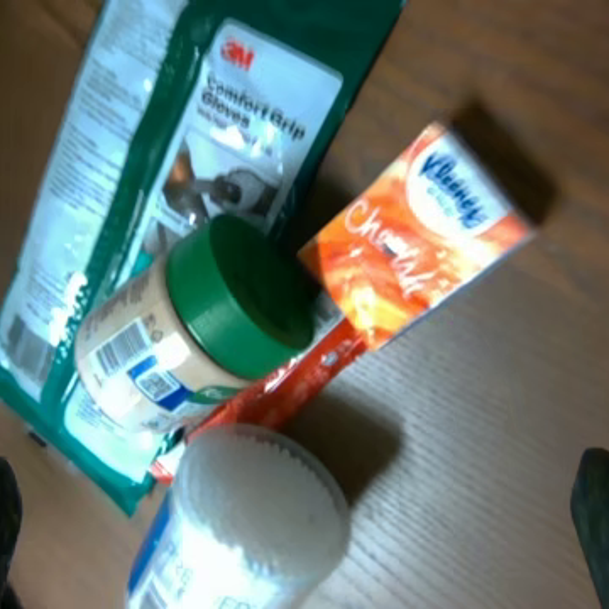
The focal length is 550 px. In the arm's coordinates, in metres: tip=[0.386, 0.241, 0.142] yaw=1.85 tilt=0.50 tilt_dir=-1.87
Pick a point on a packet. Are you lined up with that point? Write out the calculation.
Packet: at (432, 227)
Spot straight below the gripper: (437, 331)
Error right in the picture ≈ 0.001 m
Error up in the picture ≈ 0.043 m
Picture right, in the arm's axes = (cos(yaw), sin(yaw)) = (cos(1.85), sin(1.85)) = (-0.276, 0.961)
Picture up, in the arm's axes = (-sin(yaw), cos(yaw)) = (-0.961, -0.276)
Move = error right * picture right + error up * picture up = 0.001 * (-0.276, 0.961) + 0.043 * (-0.961, -0.276) = (-0.042, -0.011) m
New position = tip + move = (0.386, 0.241) + (-0.042, -0.011) = (0.344, 0.230) m
Length of the move = sqrt((-0.042)^2 + (-0.011)^2) = 0.043 m
Lined up (within 0.02 m)? 0.043 >= 0.02, so no
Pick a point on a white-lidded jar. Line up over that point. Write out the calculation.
White-lidded jar: at (244, 547)
Spot straight below the gripper: (437, 331)
Error right in the picture ≈ -0.061 m
Error up in the picture ≈ -0.080 m
Picture right, in the arm's axes = (cos(yaw), sin(yaw)) = (cos(1.85), sin(1.85)) = (-0.276, 0.961)
Picture up, in the arm's axes = (-sin(yaw), cos(yaw)) = (-0.961, -0.276)
Move = error right * picture right + error up * picture up = -0.061 * (-0.276, 0.961) + (-0.080) * (-0.961, -0.276) = (0.094, -0.037) m
New position = tip + move = (0.386, 0.241) + (0.094, -0.037) = (0.480, 0.204) m
Length of the move = sqrt(0.094^2 + (-0.037)^2) = 0.101 m
Already lined up (within 0.02 m)? 0.101 >= 0.02, so no
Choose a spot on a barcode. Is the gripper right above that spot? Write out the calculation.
Barcode: at (29, 349)
Spot straight below the gripper: (437, 331)
Error right in the picture ≈ -0.231 m
Error up in the picture ≈ -0.030 m
Picture right, in the arm's axes = (cos(yaw), sin(yaw)) = (cos(1.85), sin(1.85)) = (-0.276, 0.961)
Picture up, in the arm's axes = (-sin(yaw), cos(yaw)) = (-0.961, -0.276)
Move = error right * picture right + error up * picture up = -0.231 * (-0.276, 0.961) + (-0.030) * (-0.961, -0.276) = (0.093, -0.214) m
New position = tip + move = (0.386, 0.241) + (0.093, -0.214) = (0.479, 0.027) m
Length of the move = sqrt(0.093^2 + (-0.214)^2) = 0.233 m
Lined up (within 0.02 m)? 0.233 >= 0.02, so no
